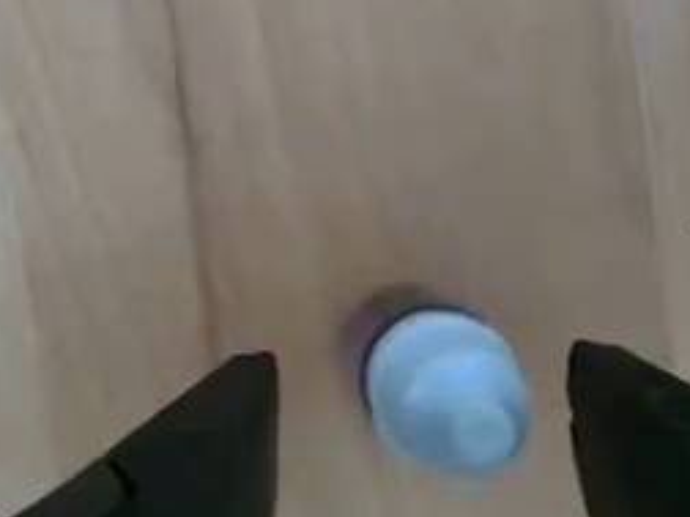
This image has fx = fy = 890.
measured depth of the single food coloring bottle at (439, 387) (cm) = 9.4
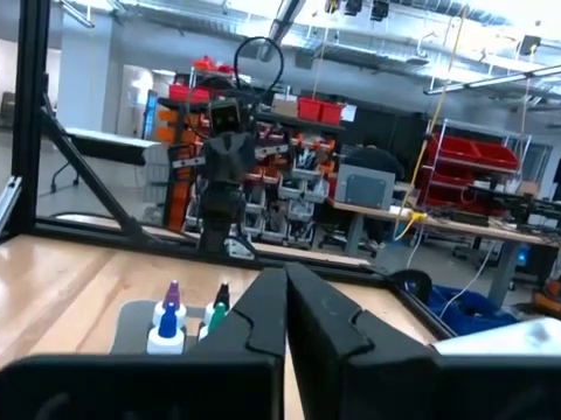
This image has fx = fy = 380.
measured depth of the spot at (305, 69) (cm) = 476.8
